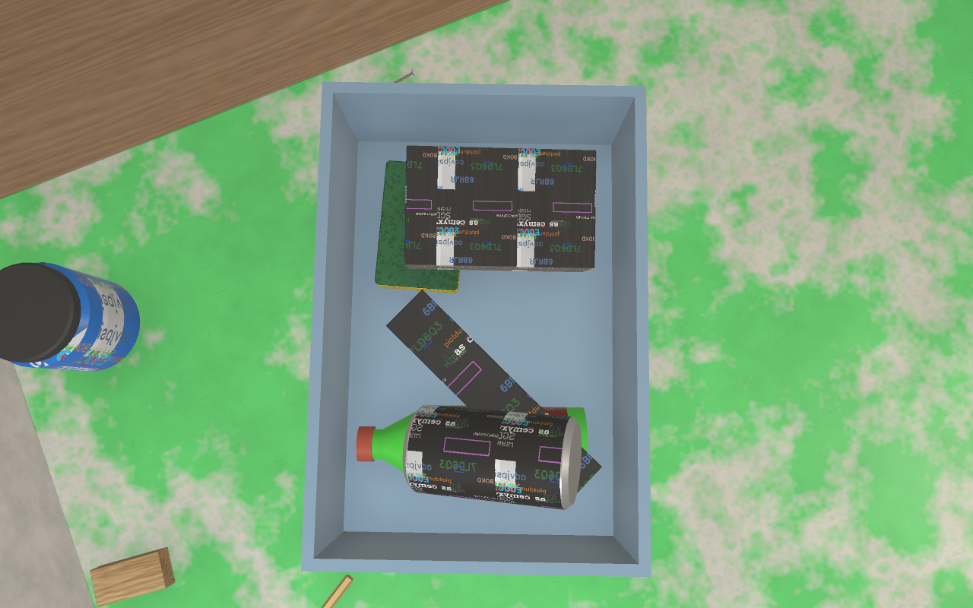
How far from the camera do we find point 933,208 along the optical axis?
0.722 m

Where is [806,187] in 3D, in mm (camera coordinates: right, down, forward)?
(303, -111, 725)

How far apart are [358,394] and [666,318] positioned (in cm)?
29.3

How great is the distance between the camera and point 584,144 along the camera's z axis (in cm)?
72.7

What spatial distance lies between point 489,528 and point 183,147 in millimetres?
460

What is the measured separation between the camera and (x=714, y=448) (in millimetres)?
695

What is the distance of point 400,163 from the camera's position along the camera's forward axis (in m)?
0.698

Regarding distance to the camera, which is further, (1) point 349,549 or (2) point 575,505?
(2) point 575,505

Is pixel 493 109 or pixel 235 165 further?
pixel 235 165

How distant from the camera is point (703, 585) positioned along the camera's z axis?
0.681 metres

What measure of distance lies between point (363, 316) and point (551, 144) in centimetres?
24.1

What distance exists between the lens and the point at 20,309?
1.957 feet

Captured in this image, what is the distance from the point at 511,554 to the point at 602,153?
37.4 cm

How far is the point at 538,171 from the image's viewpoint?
0.632 metres

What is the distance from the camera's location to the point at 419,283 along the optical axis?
26.95 inches

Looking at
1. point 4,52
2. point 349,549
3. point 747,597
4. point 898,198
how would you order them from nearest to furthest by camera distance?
point 349,549, point 747,597, point 898,198, point 4,52

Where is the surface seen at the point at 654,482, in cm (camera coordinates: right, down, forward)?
(15.3, 16.2, 69.2)
